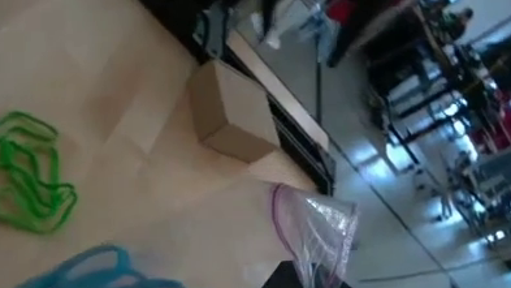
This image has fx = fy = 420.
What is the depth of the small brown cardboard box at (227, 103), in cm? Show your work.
Actual size: about 13.7 cm
Endpoints: (215, 60), (244, 161)
Size in the image = sqrt((244 - 215)^2 + (161 - 60)^2) = 105 px
Distance from the camera = focal length * actual size / size in the image = 420 * 13.7 / 105 = 54.8 cm
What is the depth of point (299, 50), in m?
3.526
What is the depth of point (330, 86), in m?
3.714
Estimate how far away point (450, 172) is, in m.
4.284
